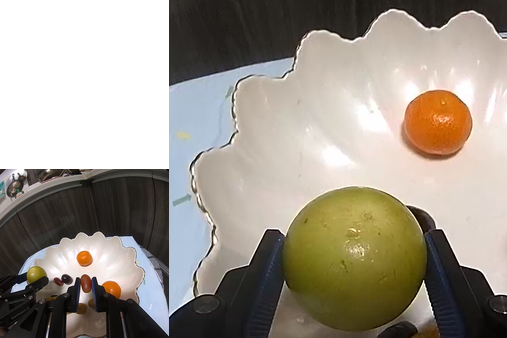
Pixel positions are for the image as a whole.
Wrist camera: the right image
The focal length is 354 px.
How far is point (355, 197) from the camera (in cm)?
10.3
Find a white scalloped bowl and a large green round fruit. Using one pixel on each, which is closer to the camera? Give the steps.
White scalloped bowl: at (301, 123), depth ≈ 22.4 cm
Large green round fruit: at (354, 256), depth ≈ 9.1 cm
Comparison: 9.1 < 22.4
Answer: large green round fruit
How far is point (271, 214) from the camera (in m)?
0.188
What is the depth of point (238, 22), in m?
0.410
